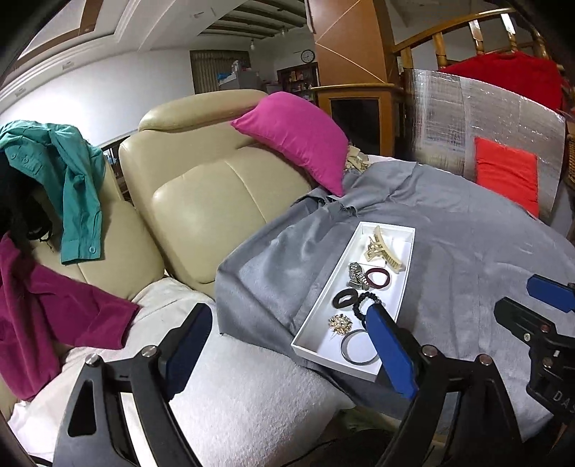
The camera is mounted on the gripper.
| the surface at (109, 283) depth estimate | 40.2 centimetres |
| the beige leather sofa at pixel (216, 201) depth beyond the metal clip at pixel (358, 275) | 11.0 centimetres |
| deeper of the surface at (335, 189) and the long white tray at pixel (405, 273) | the surface at (335, 189) |
| camera distance the surface at (227, 124) minus the gold brooch at pixel (340, 322) | 30.8 centimetres |
| less depth (the surface at (468, 171) vs the pink cushion at pixel (295, 137)) | the pink cushion at pixel (295, 137) |
| the surface at (277, 285) camera distance | 44.5 centimetres |
| the surface at (326, 164) distance from viewpoint | 62.7 centimetres |
| the pink cushion at pixel (295, 137) ↔ the metal clip at pixel (358, 275) distance | 42.1 centimetres |
